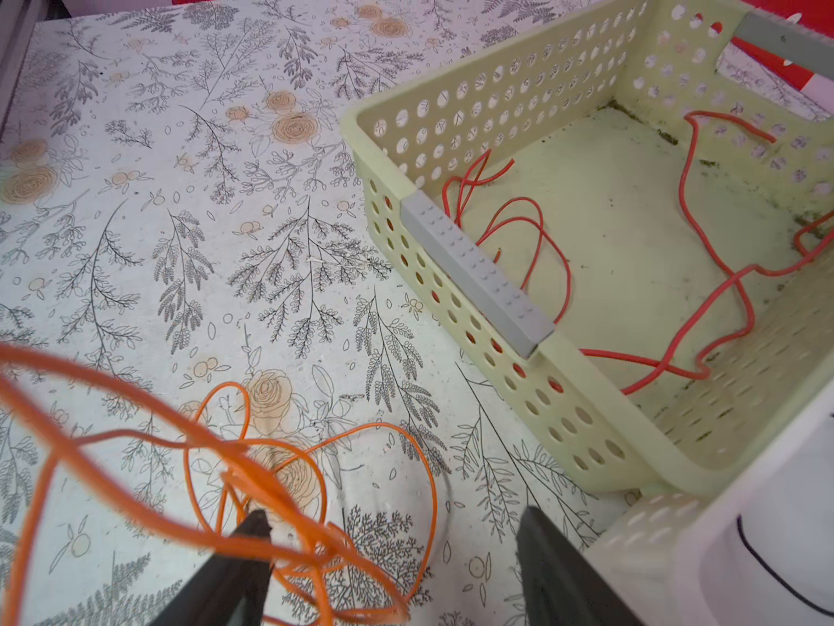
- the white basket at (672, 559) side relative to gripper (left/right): Right.
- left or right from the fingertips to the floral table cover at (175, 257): Left.
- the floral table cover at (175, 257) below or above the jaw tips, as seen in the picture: Above.
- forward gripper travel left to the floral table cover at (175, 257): 7.0 in.
